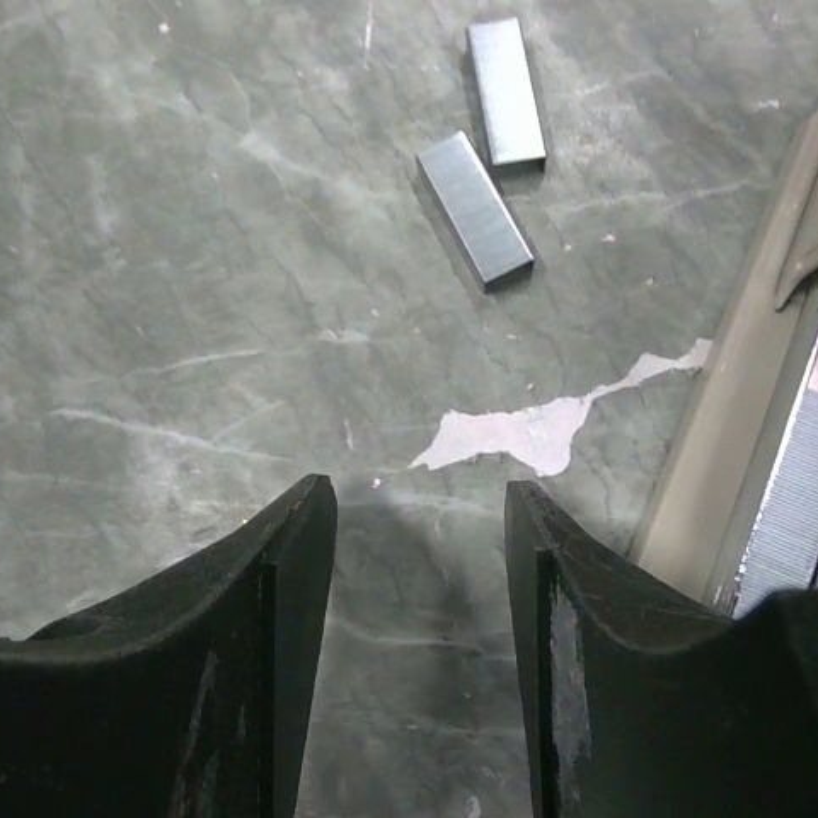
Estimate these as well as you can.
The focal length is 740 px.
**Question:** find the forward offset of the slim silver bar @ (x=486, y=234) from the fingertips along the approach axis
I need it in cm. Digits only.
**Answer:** 4.9

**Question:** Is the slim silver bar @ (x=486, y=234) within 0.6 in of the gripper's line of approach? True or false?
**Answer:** false

